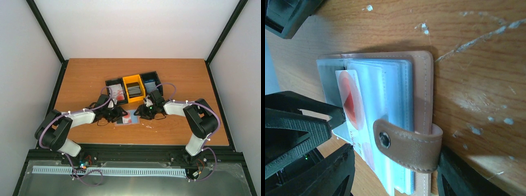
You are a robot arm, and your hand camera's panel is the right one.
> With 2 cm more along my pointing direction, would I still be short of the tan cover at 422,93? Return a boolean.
false
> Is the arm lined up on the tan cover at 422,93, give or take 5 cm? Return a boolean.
true
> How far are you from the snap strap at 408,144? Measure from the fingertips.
Looks like 2.2 cm.
